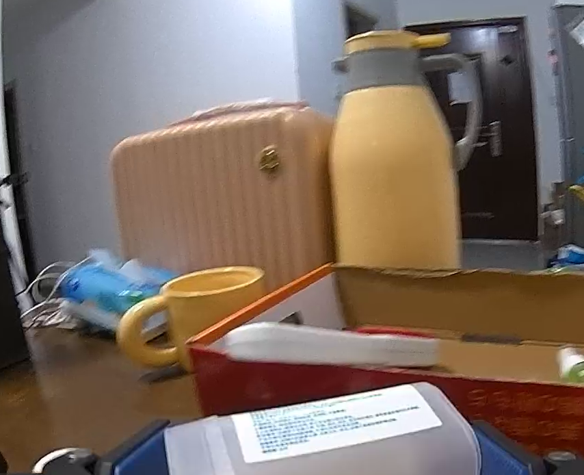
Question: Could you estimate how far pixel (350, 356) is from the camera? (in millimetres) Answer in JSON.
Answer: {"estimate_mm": 268}

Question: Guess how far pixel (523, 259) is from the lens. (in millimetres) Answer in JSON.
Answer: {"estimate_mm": 3832}

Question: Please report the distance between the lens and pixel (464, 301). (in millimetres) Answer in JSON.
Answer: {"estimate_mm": 450}

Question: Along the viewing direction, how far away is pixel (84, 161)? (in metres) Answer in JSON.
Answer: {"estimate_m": 3.767}

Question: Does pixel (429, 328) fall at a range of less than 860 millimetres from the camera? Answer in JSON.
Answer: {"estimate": true}

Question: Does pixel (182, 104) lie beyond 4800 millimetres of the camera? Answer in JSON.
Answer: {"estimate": false}

